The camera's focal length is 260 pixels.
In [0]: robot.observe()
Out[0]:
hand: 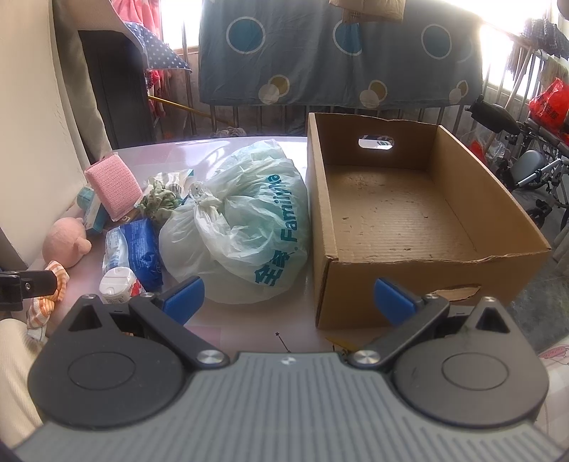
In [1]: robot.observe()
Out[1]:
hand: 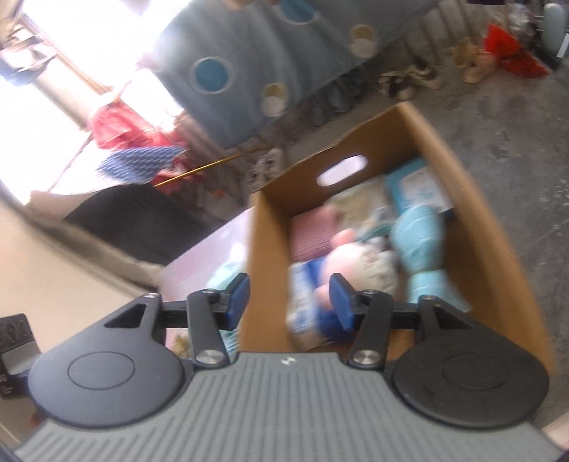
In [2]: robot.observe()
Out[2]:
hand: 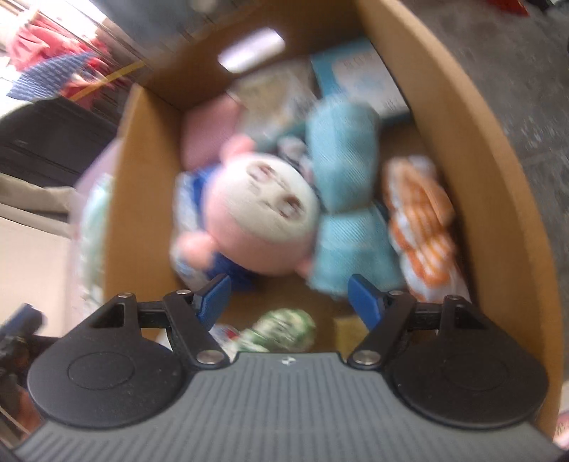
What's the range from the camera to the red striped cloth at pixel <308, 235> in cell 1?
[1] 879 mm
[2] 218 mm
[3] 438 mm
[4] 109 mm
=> 3
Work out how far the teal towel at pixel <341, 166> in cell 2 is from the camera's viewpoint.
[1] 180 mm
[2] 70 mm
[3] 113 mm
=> 1
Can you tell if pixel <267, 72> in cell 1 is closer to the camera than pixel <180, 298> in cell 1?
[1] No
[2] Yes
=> 1
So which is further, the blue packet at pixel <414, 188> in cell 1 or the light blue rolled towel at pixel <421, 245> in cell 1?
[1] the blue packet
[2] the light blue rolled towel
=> 1
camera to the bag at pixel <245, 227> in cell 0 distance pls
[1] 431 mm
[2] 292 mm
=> 2
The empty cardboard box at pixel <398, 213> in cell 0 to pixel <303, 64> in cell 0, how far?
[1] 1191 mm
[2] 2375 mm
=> 1
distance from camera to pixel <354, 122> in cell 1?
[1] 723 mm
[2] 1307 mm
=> 2
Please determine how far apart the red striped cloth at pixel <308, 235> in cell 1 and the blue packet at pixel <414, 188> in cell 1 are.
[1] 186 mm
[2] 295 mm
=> 1
